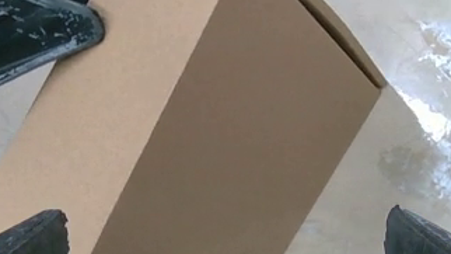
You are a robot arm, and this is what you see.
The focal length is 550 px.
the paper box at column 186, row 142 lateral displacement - left 15 mm
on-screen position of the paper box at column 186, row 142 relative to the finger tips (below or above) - above
